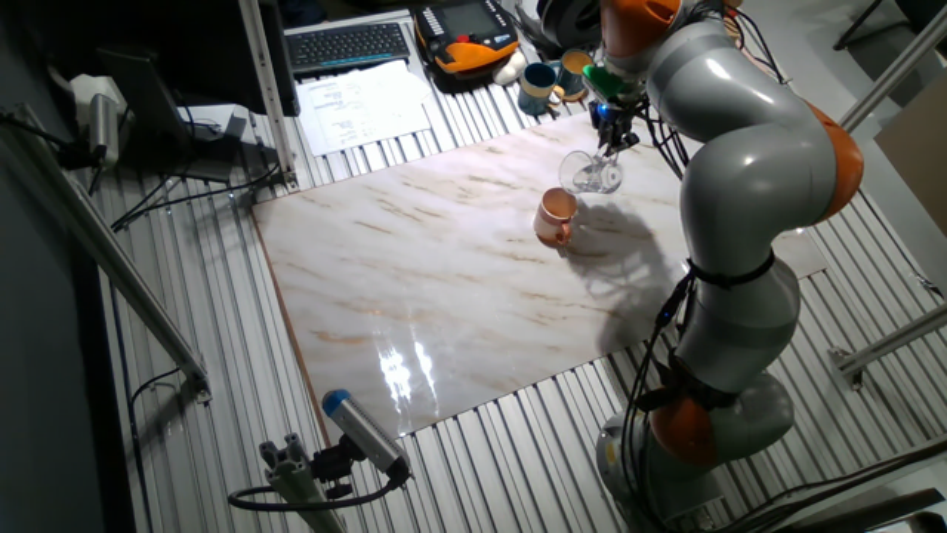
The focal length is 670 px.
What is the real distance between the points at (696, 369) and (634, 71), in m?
0.51
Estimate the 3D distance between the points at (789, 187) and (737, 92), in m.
0.17
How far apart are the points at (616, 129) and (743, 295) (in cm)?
54.8
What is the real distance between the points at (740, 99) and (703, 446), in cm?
48.1
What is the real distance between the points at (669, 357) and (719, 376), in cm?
8.8
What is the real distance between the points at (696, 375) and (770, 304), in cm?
14.7
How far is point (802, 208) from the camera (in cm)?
79.0
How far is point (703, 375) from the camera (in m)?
0.93
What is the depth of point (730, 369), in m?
0.91
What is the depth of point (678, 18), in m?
1.04
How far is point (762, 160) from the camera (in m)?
0.77
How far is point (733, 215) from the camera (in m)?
0.79
